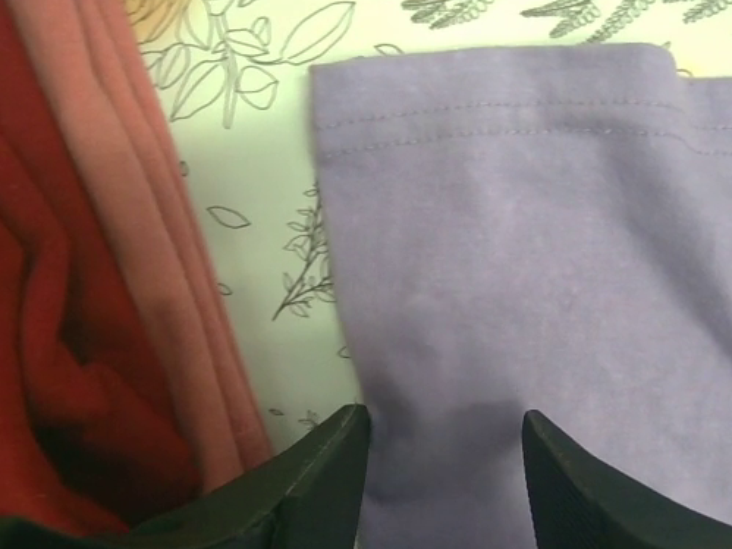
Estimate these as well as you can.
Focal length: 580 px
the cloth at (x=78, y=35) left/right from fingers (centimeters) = left by 7.0
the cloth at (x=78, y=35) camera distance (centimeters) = 11.1
